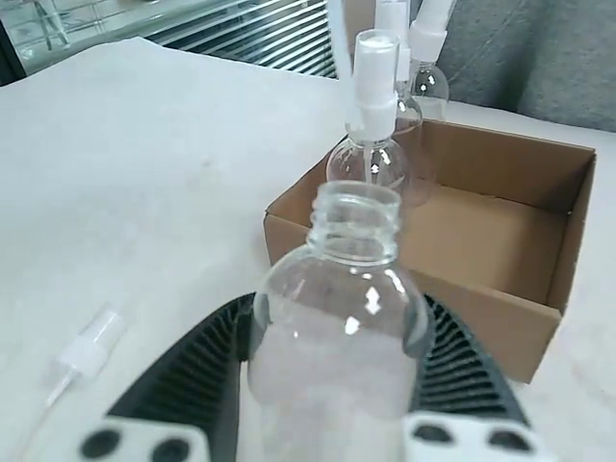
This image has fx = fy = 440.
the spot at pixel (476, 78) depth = 46 cm
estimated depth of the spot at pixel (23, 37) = 67 cm
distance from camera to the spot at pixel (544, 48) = 40 cm
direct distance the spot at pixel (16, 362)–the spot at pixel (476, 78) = 47 cm
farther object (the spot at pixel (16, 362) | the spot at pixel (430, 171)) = The spot at pixel (430, 171)
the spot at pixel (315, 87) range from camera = 52 cm
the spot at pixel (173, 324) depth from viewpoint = 27 cm
